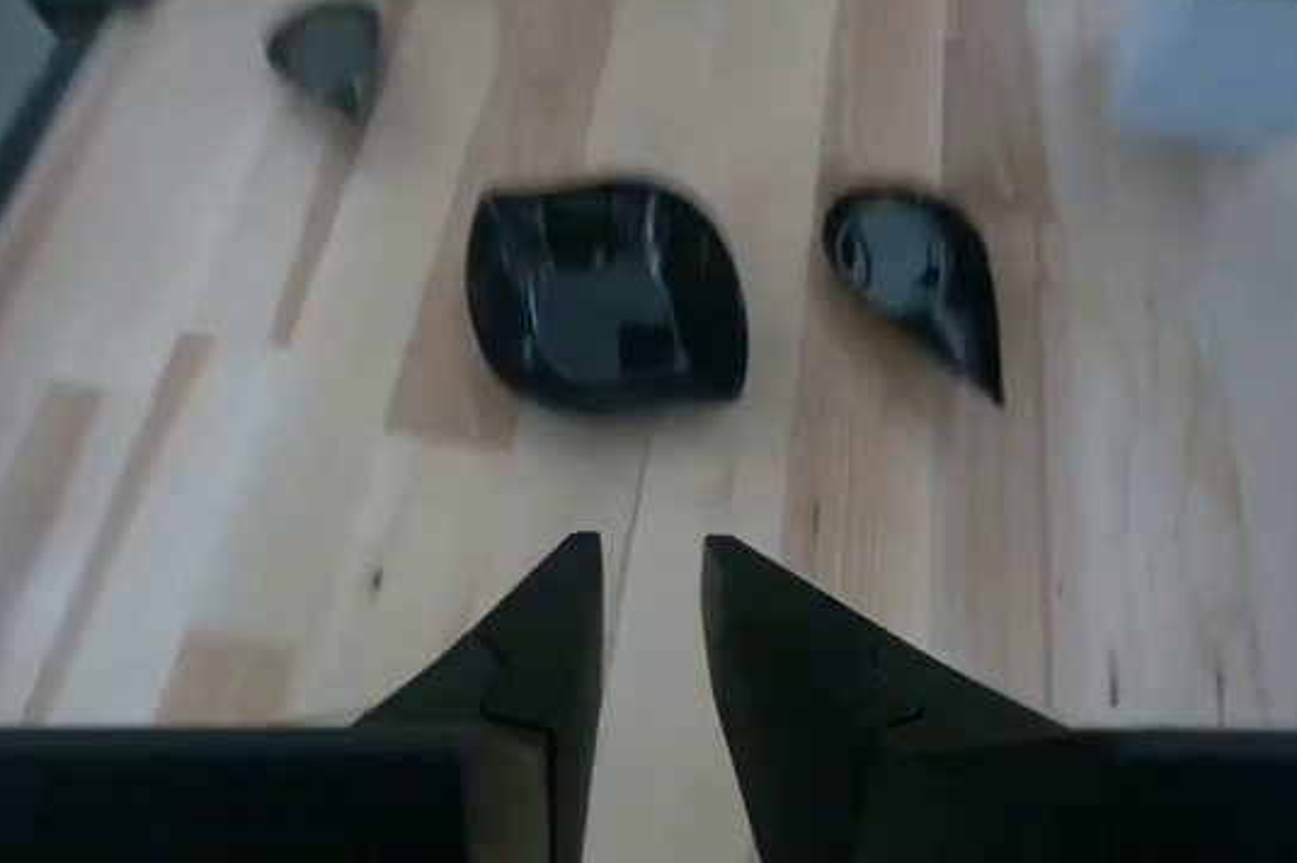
1. Would you mind estimating how wide the glossy black wavy-rimmed mini plate located at 607,296 is? Tell me briefly.
It's about 85 mm across.
2. Depth of the glossy black wavy-rimmed mini plate located at 607,296 from the viewer? Tell me briefly.
The depth is 251 mm.
